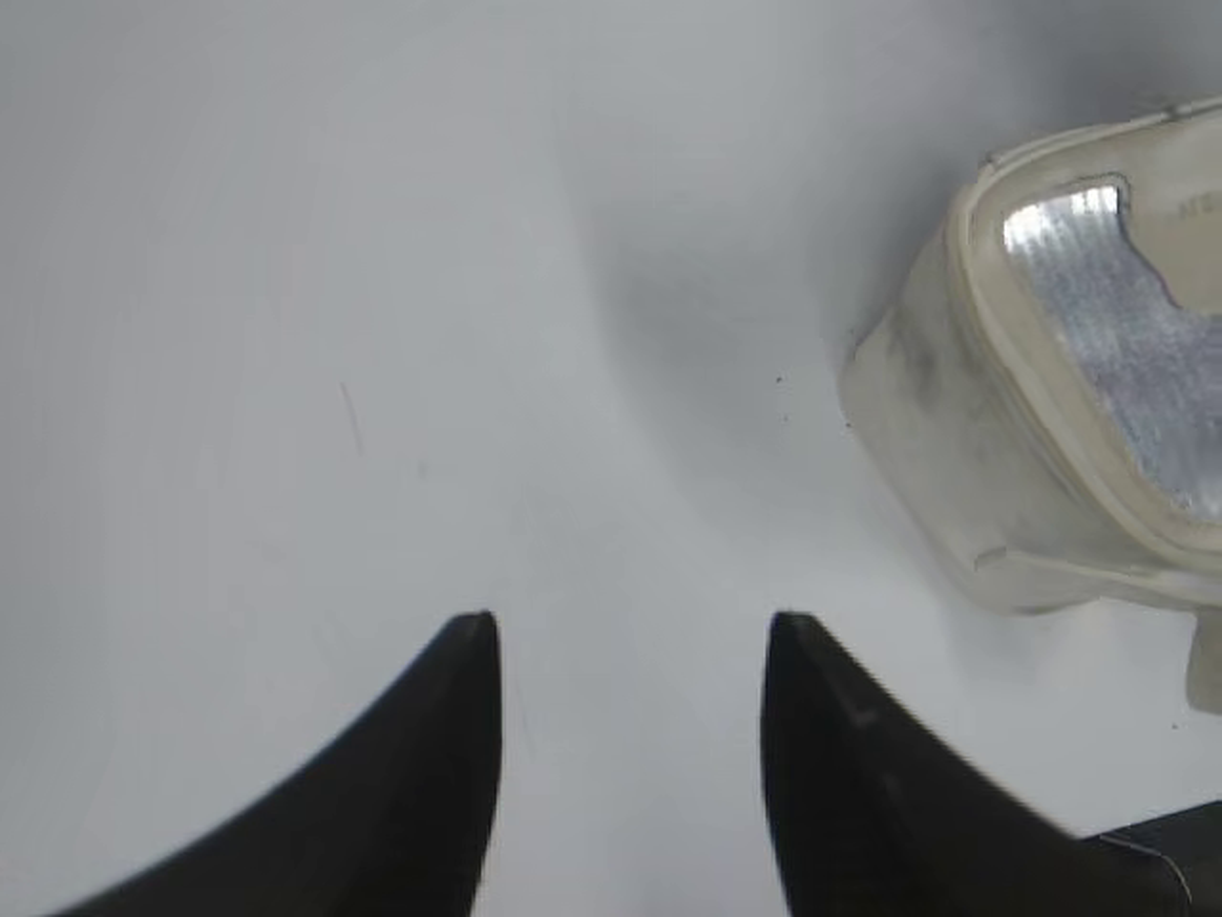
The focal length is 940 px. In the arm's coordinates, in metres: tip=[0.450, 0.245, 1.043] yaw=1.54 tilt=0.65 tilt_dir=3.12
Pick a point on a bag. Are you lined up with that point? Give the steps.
Bag: at (1032, 402)
Where the gripper would land if lowered straight down: (620, 699)
Offset right in the picture ≈ 0.118 m
Offset up in the picture ≈ 0.087 m
Picture right, in the arm's axes = (cos(yaw), sin(yaw)) = (cos(1.54), sin(1.54)) = (0.031, 1.000)
Picture up, in the arm's axes = (-sin(yaw), cos(yaw)) = (-1.000, 0.031)
Move = offset right × picture right + offset up × picture up = 0.118 × (0.031, 1.000) + 0.087 × (-1.000, 0.031) = (-0.083, 0.121) m
New position = tip + move = (0.450, 0.245) + (-0.083, 0.121) = (0.367, 0.366) m
Length of the move = √((-0.083)² + 0.121²) = 0.147 m
Lined up (within 0.02 m)? 0.147 ≥ 0.02, so no
